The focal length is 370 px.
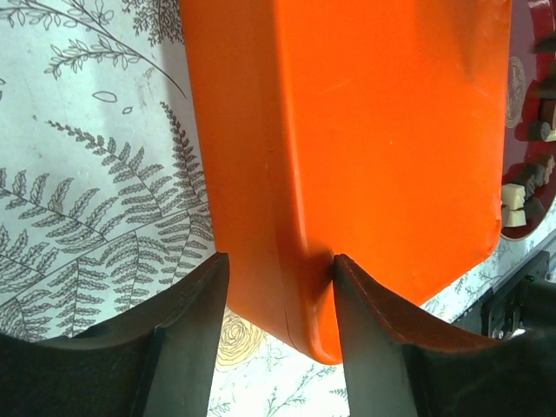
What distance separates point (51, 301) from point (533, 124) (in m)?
0.480

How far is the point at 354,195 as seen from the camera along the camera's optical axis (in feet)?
0.484

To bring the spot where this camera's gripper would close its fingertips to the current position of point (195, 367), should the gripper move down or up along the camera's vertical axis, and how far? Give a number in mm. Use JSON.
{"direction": "down", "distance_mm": 20}

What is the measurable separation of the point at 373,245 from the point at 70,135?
12.7cm

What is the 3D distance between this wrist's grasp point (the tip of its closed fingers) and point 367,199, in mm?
43

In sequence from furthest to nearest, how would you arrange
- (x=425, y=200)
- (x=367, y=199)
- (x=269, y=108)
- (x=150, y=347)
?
(x=425, y=200)
(x=367, y=199)
(x=269, y=108)
(x=150, y=347)

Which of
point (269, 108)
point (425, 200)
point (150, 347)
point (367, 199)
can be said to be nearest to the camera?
point (150, 347)

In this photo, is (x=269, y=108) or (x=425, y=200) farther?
(x=425, y=200)

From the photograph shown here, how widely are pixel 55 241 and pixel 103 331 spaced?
8.4 cm

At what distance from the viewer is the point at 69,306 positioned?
14.5 centimetres

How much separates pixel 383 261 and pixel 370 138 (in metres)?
0.055

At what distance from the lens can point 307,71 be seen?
0.126 metres

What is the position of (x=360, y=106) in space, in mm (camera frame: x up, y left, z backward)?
(40, -32, -145)

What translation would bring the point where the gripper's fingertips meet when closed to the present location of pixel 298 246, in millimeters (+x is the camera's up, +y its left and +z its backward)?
(7, -6, 15)

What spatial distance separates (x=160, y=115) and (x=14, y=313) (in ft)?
0.304

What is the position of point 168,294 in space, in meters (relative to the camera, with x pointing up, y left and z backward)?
(-0.023, 0.029, -0.099)

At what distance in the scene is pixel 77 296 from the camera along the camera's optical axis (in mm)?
147

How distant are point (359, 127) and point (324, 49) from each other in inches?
1.28

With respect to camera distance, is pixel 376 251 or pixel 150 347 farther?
pixel 376 251

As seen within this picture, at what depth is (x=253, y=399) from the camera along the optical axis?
211 millimetres

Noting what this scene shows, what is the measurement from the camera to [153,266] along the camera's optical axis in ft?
0.541

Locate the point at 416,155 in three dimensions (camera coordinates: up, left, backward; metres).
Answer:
(0.024, -0.065, -0.173)

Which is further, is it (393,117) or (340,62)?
(393,117)

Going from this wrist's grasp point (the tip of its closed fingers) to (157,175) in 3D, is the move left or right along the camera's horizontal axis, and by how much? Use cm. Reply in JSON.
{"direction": "left", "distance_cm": 5.3}

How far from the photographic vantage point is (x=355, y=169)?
14.7 centimetres

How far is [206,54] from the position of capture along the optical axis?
0.148 metres

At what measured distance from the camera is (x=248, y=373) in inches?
8.14
